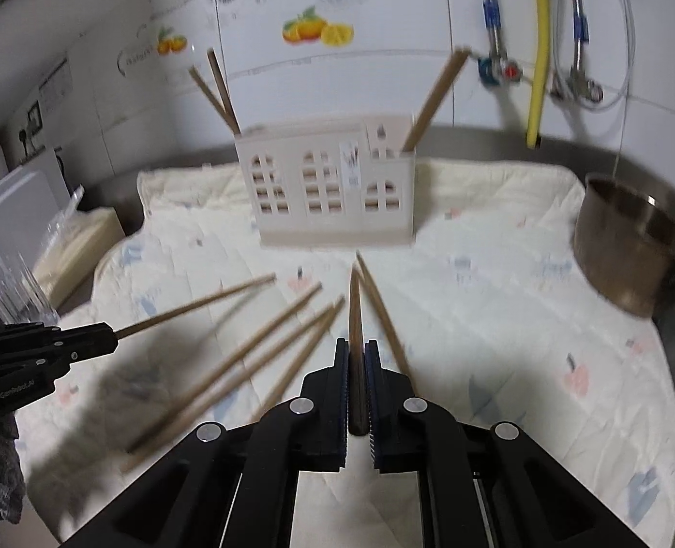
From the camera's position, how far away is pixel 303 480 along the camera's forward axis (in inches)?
5.99

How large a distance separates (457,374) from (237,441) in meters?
0.177

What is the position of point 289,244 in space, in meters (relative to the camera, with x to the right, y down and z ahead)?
(-0.058, -0.036, 0.358)

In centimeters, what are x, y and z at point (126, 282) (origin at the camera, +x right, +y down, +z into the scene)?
(-30.0, 1.2, 34.5)

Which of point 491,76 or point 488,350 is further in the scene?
point 491,76

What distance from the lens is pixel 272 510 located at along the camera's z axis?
0.132ft

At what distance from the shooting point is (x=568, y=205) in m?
0.342

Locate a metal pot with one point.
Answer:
[633,245]

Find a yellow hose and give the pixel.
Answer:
(542,42)

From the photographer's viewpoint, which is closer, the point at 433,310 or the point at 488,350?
the point at 488,350

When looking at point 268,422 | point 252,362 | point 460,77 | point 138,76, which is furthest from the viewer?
point 138,76

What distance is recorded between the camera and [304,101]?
37.9 cm

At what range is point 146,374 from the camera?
8.94 inches

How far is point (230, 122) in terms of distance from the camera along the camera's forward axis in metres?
0.277

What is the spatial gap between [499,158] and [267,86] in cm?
35.5

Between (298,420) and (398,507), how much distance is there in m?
0.124

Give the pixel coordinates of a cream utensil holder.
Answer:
(333, 186)

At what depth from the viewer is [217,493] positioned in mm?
49

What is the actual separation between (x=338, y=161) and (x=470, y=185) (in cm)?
20.6

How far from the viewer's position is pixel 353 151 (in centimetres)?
27.3
